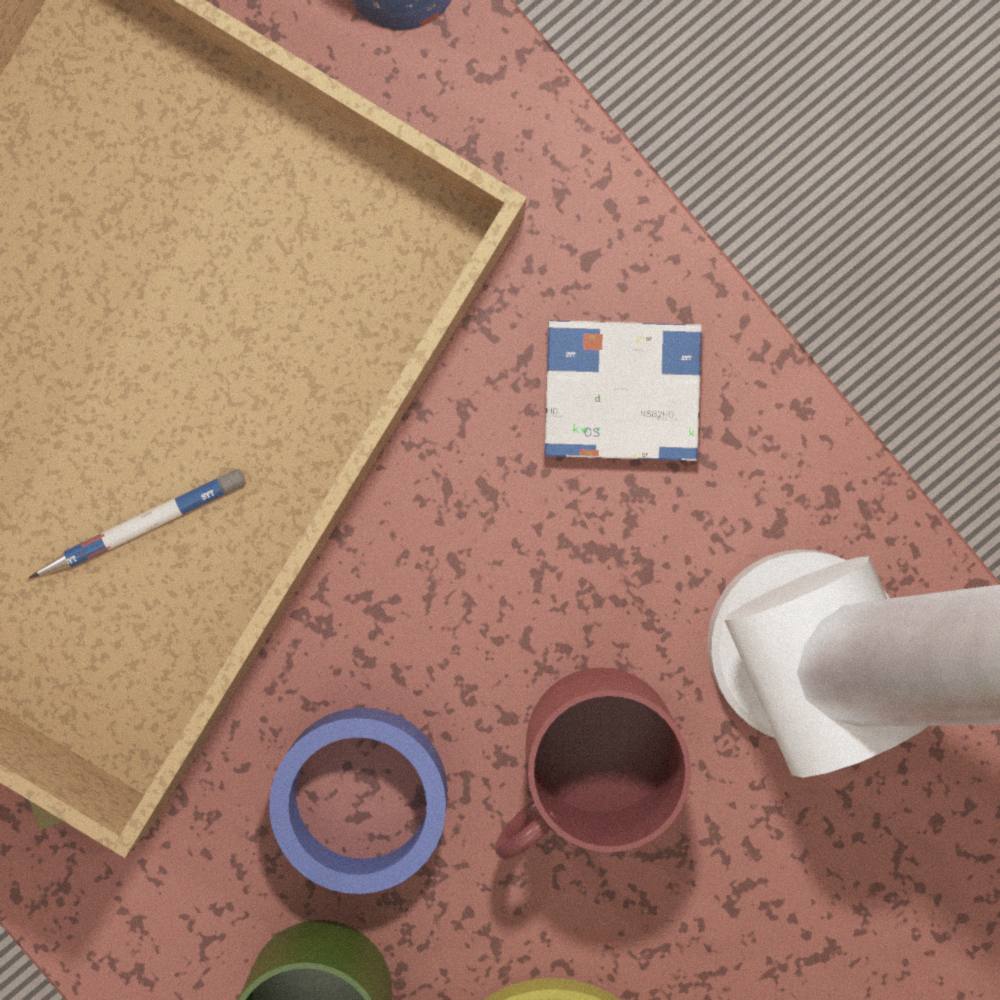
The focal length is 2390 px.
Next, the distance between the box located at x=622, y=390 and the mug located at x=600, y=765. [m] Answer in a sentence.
The distance of the box located at x=622, y=390 from the mug located at x=600, y=765 is about 0.21 m.
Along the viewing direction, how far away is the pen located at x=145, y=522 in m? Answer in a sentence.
Along the camera's viewing axis, the pen located at x=145, y=522 is 1.34 m out.
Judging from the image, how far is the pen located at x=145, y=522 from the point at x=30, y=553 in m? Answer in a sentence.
The direct distance between the pen located at x=145, y=522 and the point at x=30, y=553 works out to 0.07 m.
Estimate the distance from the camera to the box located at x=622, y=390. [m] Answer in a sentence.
Along the camera's viewing axis, the box located at x=622, y=390 is 1.33 m out.
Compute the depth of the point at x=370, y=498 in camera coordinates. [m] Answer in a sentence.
The camera sees the point at x=370, y=498 at a depth of 1.35 m.
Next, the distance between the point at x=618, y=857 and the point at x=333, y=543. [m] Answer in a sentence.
The 3D distance between the point at x=618, y=857 and the point at x=333, y=543 comes to 0.24 m.
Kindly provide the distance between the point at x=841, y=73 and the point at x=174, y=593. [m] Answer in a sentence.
The vector from the point at x=841, y=73 to the point at x=174, y=593 has a length of 0.90 m.
